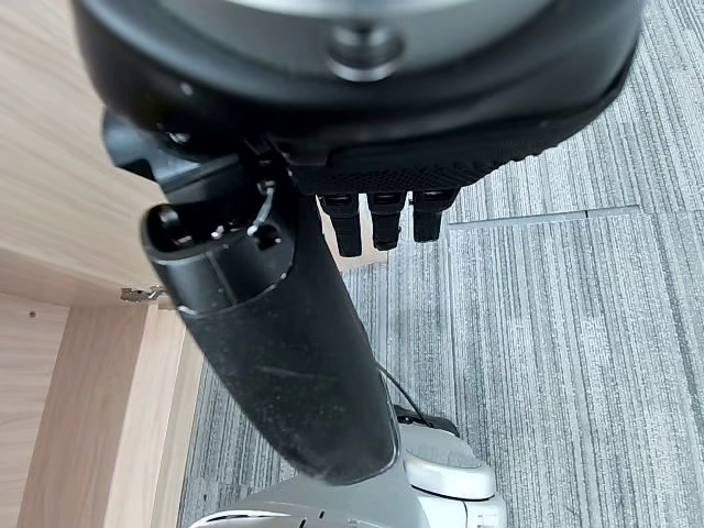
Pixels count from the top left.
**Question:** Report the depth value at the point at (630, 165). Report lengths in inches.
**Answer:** 24 in

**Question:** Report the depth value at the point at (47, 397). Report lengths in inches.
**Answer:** 28 in

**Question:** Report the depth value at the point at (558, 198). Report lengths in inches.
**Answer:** 24 in

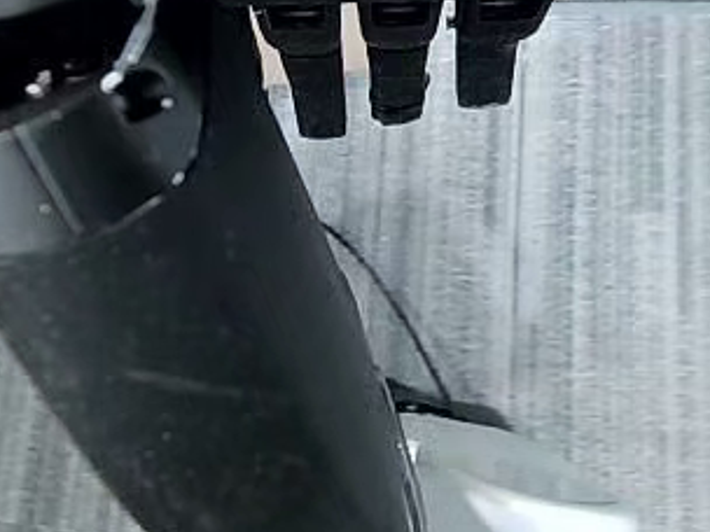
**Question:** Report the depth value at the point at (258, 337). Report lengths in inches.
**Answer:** 3 in

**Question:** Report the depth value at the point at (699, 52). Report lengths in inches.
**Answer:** 24 in

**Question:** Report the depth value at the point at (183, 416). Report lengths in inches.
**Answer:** 3 in

